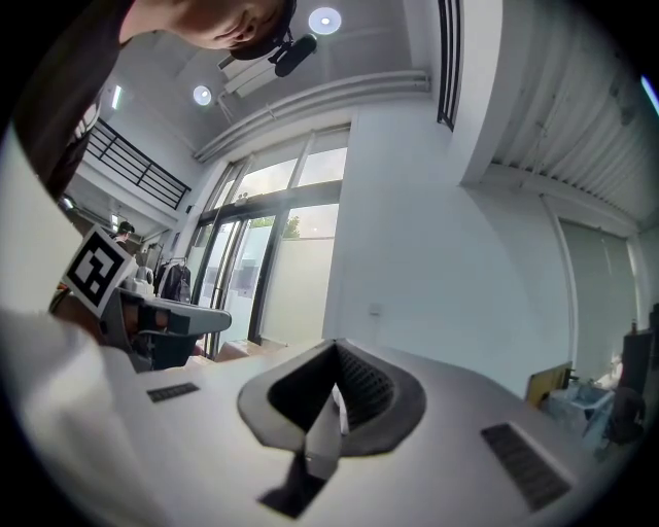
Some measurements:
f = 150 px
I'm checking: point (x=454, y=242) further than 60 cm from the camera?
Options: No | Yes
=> Yes
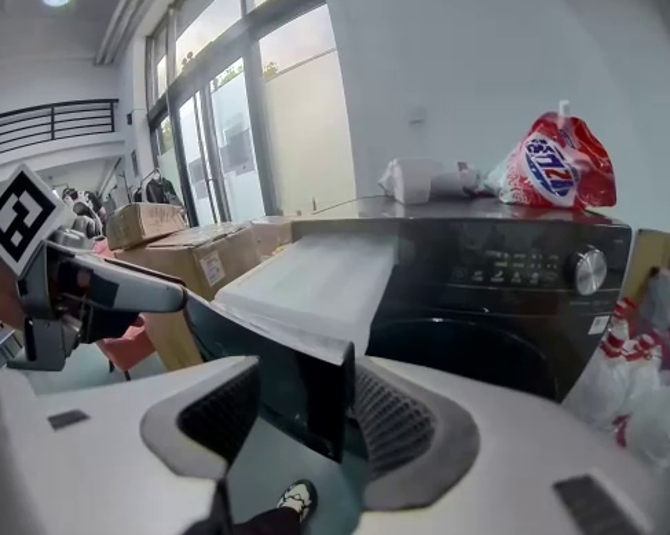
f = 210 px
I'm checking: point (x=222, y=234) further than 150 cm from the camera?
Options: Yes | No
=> No
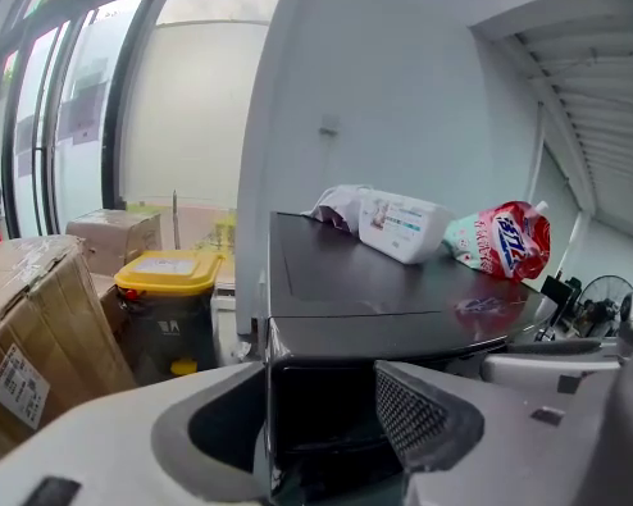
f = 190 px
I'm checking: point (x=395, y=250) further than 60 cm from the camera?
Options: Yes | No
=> No
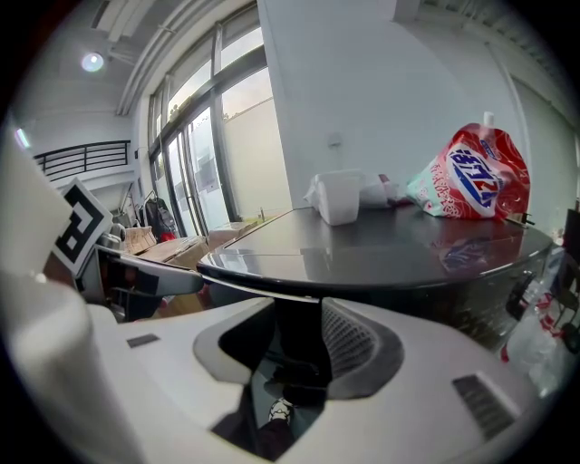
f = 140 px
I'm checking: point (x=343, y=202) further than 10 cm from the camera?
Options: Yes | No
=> Yes
